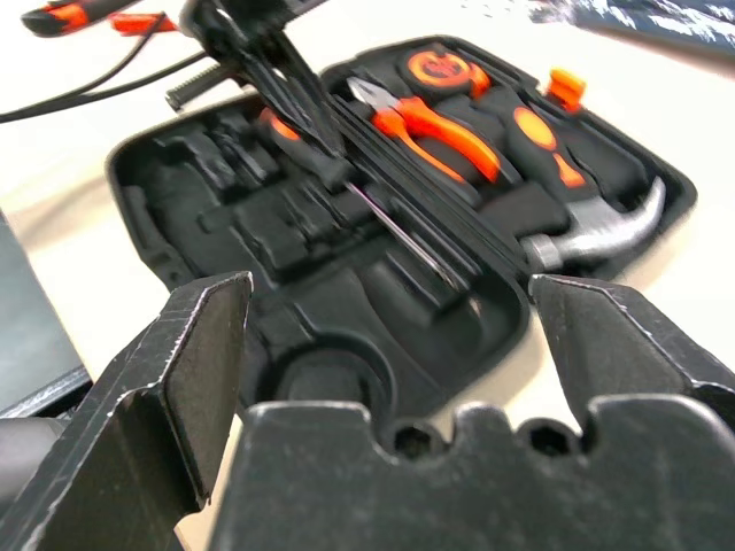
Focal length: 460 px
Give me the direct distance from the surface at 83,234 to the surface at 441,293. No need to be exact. roughly 21 centimeters
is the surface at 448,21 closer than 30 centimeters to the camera No
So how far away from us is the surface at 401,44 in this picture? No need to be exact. Roughly 35 centimeters from the viewpoint.
